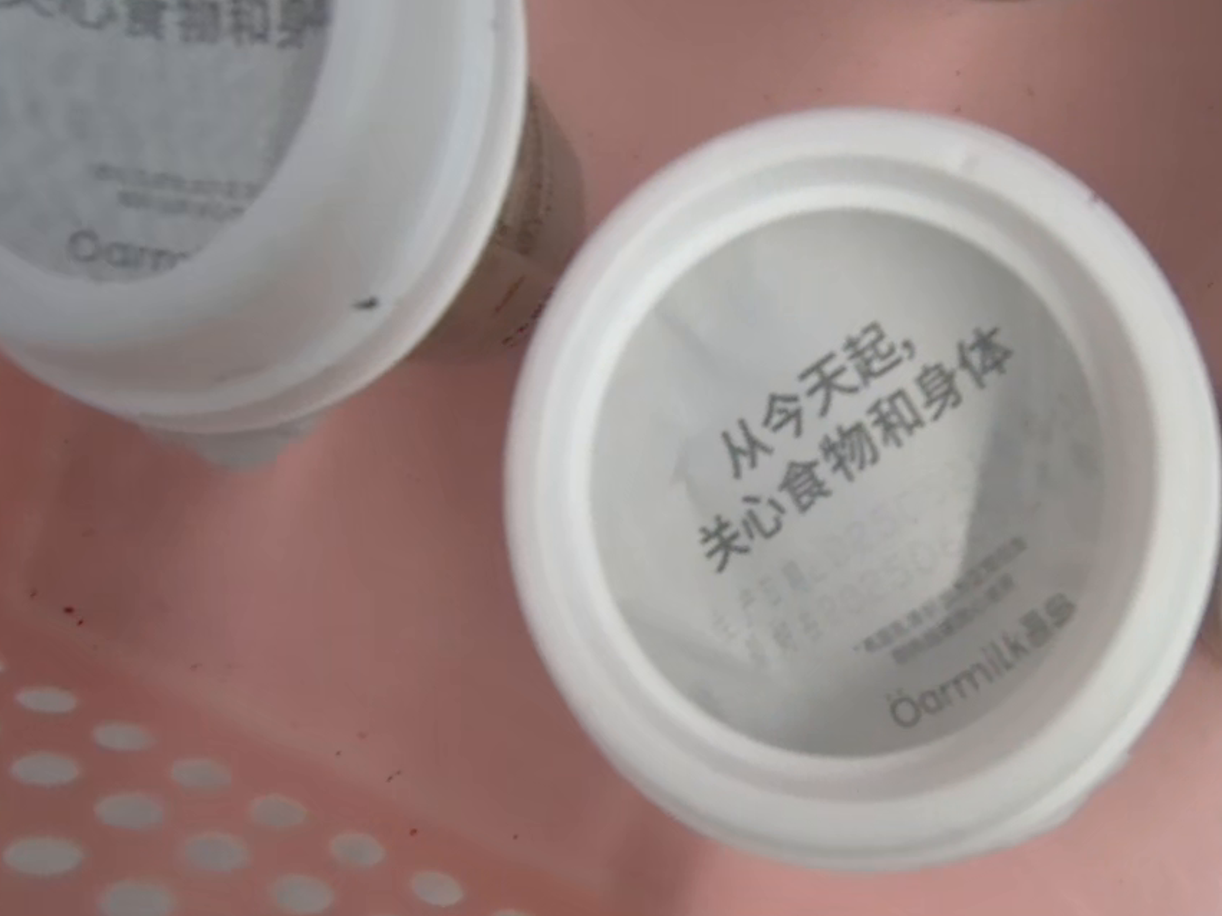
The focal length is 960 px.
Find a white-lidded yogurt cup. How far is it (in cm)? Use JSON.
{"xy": [869, 422], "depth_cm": 9.8}
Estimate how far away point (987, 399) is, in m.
0.10
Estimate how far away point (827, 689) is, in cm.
9.9
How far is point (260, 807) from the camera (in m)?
0.16
